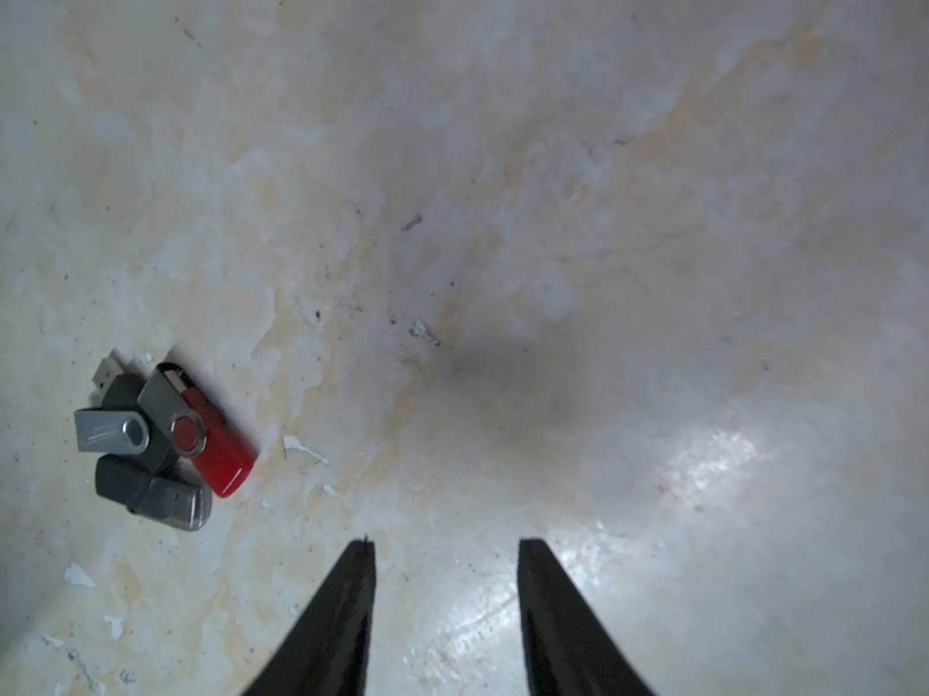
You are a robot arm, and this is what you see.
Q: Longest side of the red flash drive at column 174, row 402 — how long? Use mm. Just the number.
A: 54
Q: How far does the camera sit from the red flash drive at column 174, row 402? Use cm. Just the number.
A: 15
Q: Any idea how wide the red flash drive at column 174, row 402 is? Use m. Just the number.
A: 0.02
